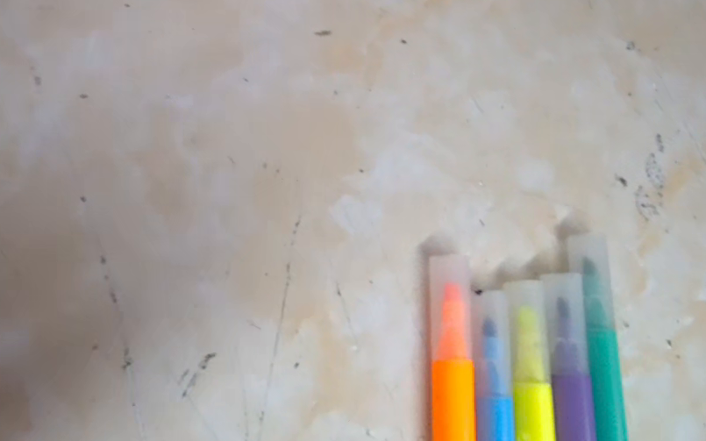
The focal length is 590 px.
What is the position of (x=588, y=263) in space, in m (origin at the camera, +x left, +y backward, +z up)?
(-0.096, -0.243, -0.016)

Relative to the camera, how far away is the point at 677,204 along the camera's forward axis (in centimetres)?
26.7

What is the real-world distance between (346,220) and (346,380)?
0.054 m

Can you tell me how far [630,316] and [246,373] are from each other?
15.9 centimetres

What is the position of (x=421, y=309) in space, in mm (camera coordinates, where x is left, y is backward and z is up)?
(-26, -225, -31)

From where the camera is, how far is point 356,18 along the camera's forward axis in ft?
0.791

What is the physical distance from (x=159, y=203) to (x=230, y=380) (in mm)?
62

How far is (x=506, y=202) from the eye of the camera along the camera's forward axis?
9.60 inches

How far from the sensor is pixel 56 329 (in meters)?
0.190

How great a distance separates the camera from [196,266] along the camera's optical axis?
206 millimetres

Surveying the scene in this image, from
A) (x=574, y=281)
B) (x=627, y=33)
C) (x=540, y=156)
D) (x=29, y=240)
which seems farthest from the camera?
(x=627, y=33)

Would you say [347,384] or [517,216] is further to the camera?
[517,216]

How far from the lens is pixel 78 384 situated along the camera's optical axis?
18.9cm

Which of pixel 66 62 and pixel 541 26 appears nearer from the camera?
pixel 66 62

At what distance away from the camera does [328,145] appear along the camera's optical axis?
22.7cm

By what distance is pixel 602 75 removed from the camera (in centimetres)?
27.0

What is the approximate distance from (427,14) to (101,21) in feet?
0.428

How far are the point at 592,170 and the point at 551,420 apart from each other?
103mm

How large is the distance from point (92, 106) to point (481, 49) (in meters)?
0.159

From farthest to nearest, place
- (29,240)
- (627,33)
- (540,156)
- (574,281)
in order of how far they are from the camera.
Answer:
(627,33) > (540,156) > (574,281) > (29,240)

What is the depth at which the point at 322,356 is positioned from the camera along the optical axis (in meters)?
0.212

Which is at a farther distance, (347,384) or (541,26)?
(541,26)

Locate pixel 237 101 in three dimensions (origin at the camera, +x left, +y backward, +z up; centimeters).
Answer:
(4.3, -22.0, 4.2)
